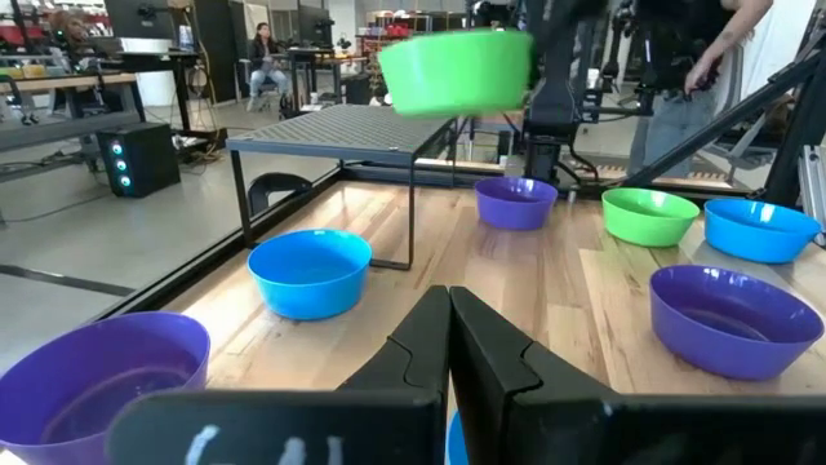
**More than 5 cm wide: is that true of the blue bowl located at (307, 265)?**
yes

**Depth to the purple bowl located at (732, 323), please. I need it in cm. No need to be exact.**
38 cm

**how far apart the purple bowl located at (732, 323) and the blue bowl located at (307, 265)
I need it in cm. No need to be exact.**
42 cm

